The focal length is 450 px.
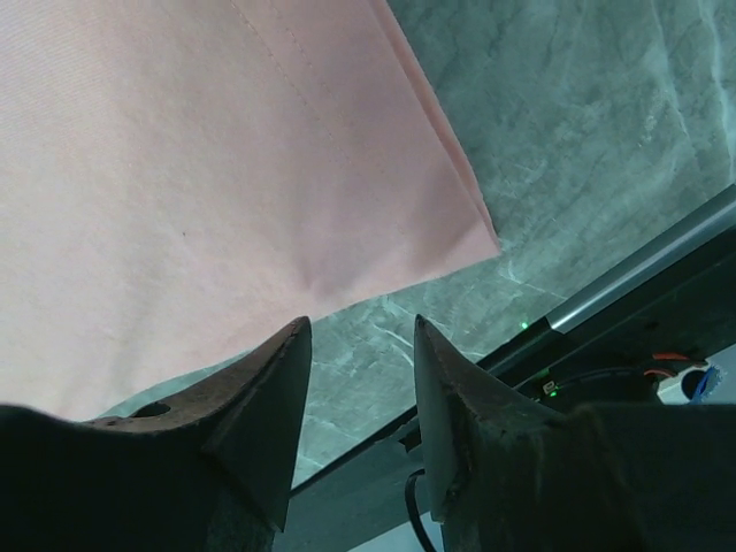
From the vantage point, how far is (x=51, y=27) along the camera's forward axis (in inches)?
3.88

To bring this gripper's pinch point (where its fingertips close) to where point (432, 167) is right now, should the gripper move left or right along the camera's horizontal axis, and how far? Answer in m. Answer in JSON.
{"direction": "right", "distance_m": 0.022}

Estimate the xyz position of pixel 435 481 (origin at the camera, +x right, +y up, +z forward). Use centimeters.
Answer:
(1.3, -4.5, 9.8)

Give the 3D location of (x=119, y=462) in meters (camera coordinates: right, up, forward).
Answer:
(-0.027, -0.020, 0.047)

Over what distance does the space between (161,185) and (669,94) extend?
0.148 m

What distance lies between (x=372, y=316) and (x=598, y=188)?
0.095 m

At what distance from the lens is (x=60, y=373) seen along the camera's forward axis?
0.186 metres

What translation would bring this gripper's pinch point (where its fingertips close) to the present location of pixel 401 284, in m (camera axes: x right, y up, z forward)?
(0.015, 0.014, 0.023)

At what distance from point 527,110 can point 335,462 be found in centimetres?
23.9

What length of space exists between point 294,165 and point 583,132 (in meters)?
0.085

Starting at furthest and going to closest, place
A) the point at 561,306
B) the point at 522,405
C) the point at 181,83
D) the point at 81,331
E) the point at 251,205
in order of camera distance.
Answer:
1. the point at 561,306
2. the point at 81,331
3. the point at 251,205
4. the point at 181,83
5. the point at 522,405

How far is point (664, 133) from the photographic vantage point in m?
0.136

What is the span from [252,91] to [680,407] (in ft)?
0.366

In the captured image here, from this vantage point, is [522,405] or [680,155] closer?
[522,405]

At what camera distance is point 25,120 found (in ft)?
0.368

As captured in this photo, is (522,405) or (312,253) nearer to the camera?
(522,405)

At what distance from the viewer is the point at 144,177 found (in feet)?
0.418

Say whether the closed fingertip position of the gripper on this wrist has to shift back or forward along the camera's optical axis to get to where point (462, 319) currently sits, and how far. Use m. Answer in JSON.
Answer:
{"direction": "forward", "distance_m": 0.043}

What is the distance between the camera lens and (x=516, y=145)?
0.134m

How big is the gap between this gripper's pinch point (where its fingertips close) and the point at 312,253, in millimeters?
31

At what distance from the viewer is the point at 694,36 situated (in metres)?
0.116

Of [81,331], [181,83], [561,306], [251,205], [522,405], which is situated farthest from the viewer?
[561,306]

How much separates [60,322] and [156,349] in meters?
0.035

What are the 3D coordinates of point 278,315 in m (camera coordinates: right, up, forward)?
(-0.038, -0.016, 0.175)

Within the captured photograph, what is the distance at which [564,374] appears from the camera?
8.00 inches

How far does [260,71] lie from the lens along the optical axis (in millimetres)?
111

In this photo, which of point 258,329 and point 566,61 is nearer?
point 566,61
